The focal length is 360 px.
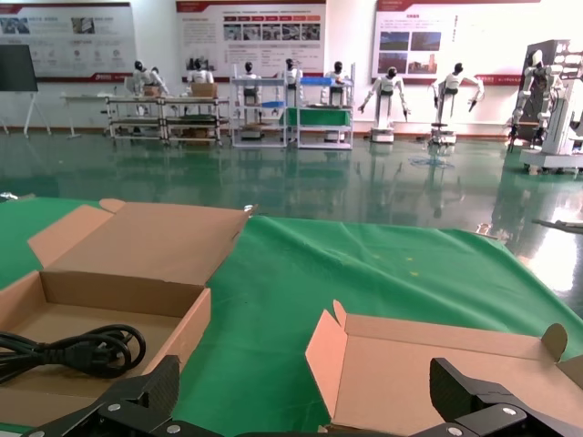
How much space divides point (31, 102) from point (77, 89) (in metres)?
0.723

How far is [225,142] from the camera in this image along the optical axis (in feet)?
17.053

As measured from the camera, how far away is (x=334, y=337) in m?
0.398

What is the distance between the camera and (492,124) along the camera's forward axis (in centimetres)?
516.6

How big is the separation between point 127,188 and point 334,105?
2810mm

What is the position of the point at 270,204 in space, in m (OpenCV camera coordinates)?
(-0.198, -0.140, 3.037)

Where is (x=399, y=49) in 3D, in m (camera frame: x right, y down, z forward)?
(1.472, -2.382, 4.924)

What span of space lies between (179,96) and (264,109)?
4.115 ft

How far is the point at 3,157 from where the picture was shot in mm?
4242

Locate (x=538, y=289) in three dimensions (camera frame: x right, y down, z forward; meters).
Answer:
(0.392, 0.110, 0.564)

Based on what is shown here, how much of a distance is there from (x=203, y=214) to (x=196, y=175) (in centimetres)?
339.3

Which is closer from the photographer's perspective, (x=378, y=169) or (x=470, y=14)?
(x=378, y=169)

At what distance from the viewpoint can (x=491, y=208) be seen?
3.073 meters

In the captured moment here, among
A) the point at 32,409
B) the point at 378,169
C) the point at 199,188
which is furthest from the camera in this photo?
the point at 378,169

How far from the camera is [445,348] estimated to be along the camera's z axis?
1.374ft

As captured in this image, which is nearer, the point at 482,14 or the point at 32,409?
the point at 32,409

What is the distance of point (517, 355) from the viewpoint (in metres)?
0.411

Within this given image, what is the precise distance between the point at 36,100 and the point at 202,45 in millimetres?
2827

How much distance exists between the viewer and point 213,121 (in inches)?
198.64

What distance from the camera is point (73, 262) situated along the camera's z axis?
48.3cm

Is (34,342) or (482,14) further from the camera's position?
(482,14)

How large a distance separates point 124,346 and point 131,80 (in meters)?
5.878

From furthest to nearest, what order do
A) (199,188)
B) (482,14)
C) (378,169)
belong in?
1. (482,14)
2. (378,169)
3. (199,188)
